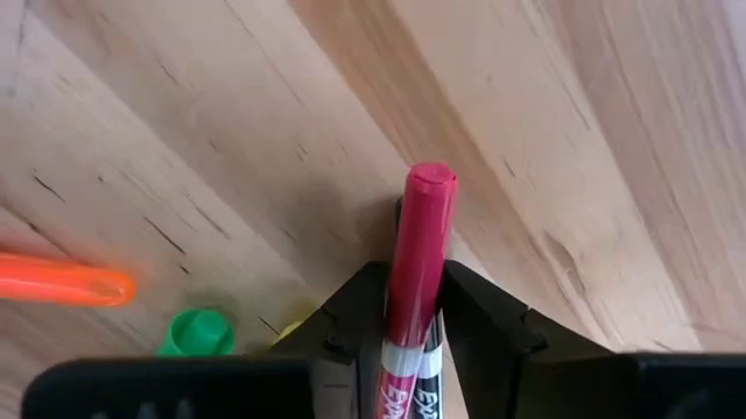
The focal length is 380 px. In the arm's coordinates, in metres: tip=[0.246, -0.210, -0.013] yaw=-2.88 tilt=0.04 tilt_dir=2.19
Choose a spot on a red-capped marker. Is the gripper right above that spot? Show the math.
Red-capped marker: pixel (426, 221)
Spot straight below the gripper: (417, 274)
Error right in the picture ≈ -0.001 m
Error up in the picture ≈ 0.025 m
Picture right, in the arm's axes = (cos(yaw), sin(yaw)) = (cos(-2.88), sin(-2.88)) = (-0.966, -0.259)
Picture up, in the arm's axes = (-sin(yaw), cos(yaw)) = (0.259, -0.966)
Move = error right * picture right + error up * picture up = -0.001 * (-0.966, -0.259) + 0.025 * (0.259, -0.966) = (0.007, -0.024) m
Goal = tip + move = (0.246, -0.210) + (0.007, -0.024) = (0.253, -0.234) m
Distance to move = sqrt(0.007^2 + (-0.024)^2) = 0.025 m
Lined up (within 0.02 m)? 0.025 >= 0.02, so no
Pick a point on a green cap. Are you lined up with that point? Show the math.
Green cap: pixel (196, 332)
Spot straight below the gripper: (417, 274)
Error right in the picture ≈ -0.063 m
Error up in the picture ≈ -0.015 m
Picture right, in the arm's axes = (cos(yaw), sin(yaw)) = (cos(-2.88), sin(-2.88)) = (-0.966, -0.259)
Picture up, in the arm's axes = (-sin(yaw), cos(yaw)) = (0.259, -0.966)
Move = error right * picture right + error up * picture up = -0.063 * (-0.966, -0.259) + (-0.015) * (0.259, -0.966) = (0.057, 0.031) m
Goal = tip + move = (0.246, -0.210) + (0.057, 0.031) = (0.303, -0.179) m
Distance to move = sqrt(0.057^2 + 0.031^2) = 0.065 m
Lined up (within 0.02 m)? 0.065 >= 0.02, so no
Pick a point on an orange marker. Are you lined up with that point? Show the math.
Orange marker: pixel (58, 279)
Spot straight below the gripper: (417, 274)
Error right in the picture ≈ -0.096 m
Error up in the picture ≈ 0.004 m
Picture right, in the arm's axes = (cos(yaw), sin(yaw)) = (cos(-2.88), sin(-2.88)) = (-0.966, -0.259)
Picture up, in the arm's axes = (-sin(yaw), cos(yaw)) = (0.259, -0.966)
Move = error right * picture right + error up * picture up = -0.096 * (-0.966, -0.259) + 0.004 * (0.259, -0.966) = (0.094, 0.021) m
Goal = tip + move = (0.246, -0.210) + (0.094, 0.021) = (0.340, -0.189) m
Distance to move = sqrt(0.094^2 + 0.021^2) = 0.096 m
Lined up (within 0.02 m)? 0.096 >= 0.02, so no
